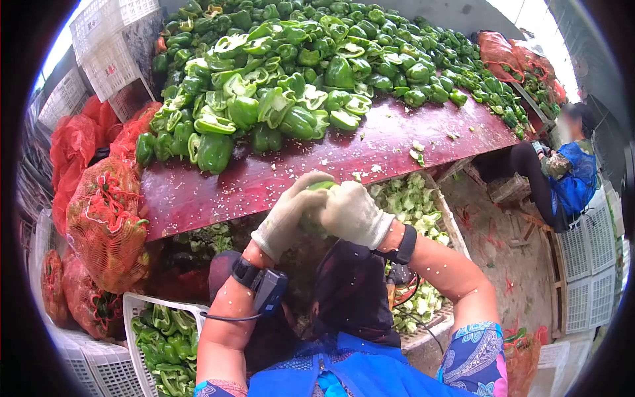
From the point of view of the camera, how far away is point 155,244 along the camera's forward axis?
0.520 metres

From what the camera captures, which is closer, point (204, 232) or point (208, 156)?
point (208, 156)

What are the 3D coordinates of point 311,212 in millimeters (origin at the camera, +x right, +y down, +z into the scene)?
(-25, 27, 299)

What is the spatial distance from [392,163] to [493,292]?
1.382ft

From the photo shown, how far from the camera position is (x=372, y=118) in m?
0.633

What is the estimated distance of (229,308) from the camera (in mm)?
248

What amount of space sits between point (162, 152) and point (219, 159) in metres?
0.229

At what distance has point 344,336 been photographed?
34.1 centimetres

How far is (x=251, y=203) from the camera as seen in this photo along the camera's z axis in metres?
0.461

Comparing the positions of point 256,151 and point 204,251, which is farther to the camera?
point 204,251

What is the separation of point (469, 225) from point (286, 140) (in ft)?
3.143

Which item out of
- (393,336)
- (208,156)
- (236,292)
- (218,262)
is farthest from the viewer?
(208,156)

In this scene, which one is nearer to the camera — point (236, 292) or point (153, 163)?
point (236, 292)

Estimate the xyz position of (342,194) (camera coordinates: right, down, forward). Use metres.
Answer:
(0.021, 0.001, 0.290)

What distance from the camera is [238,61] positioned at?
19.94 inches

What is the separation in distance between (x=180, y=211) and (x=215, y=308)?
1.013 feet

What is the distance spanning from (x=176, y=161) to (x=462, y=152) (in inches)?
37.82

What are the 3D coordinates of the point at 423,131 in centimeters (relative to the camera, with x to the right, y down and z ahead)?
(33.2, -21.9, 63.3)

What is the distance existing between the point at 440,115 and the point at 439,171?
0.305 metres

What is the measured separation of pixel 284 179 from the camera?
493 mm

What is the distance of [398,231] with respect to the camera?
0.951 ft

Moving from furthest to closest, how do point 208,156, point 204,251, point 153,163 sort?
point 204,251
point 153,163
point 208,156

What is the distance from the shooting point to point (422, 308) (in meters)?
0.498
